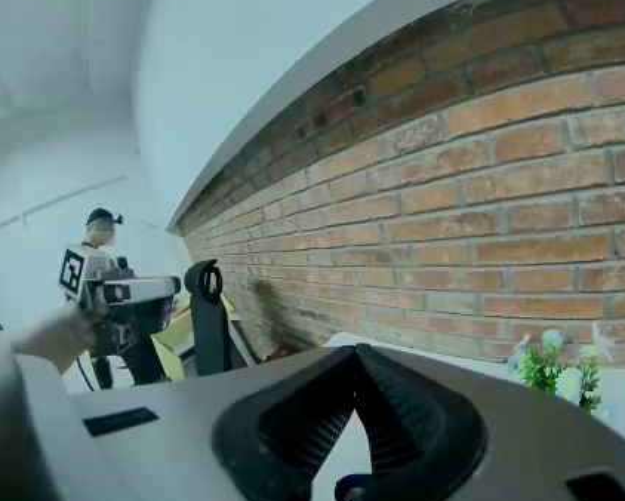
How far does the spot at x=516, y=332 lie from the point of view of this shot? No need to be exact. Don't use digits.
thirty-two centimetres

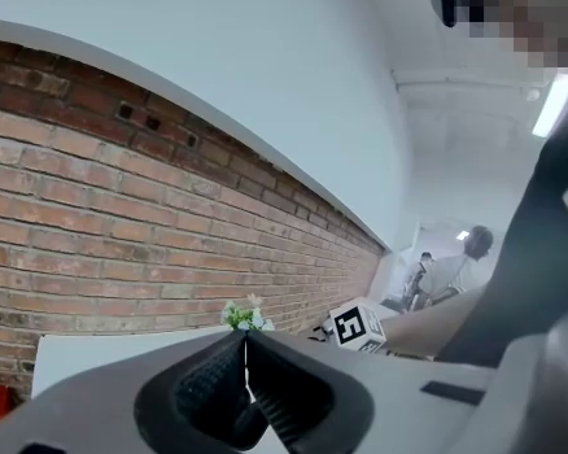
How far does the spot at x=244, y=212 lie from the point of view of this shot? No need to be exact. Don't use digits.
seventy-one centimetres

